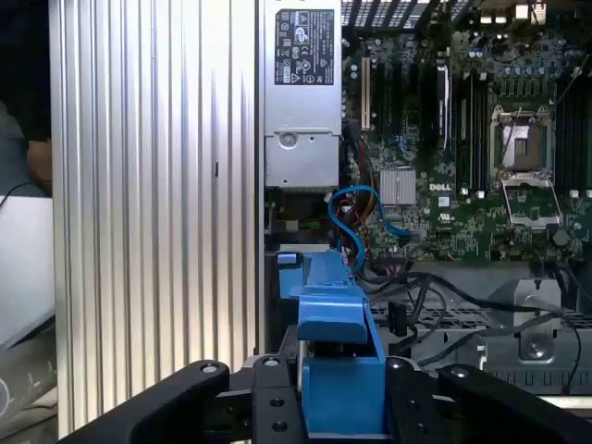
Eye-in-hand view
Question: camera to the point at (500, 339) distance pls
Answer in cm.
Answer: Approximately 38.1 centimeters.

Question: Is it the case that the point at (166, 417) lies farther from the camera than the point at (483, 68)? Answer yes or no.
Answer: no

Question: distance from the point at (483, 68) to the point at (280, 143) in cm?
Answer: My estimate is 29.8 centimeters.

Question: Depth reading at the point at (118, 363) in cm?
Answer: Its depth is about 48.2 centimeters.

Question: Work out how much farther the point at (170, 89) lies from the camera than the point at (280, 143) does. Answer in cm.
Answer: By about 16.1 centimeters.

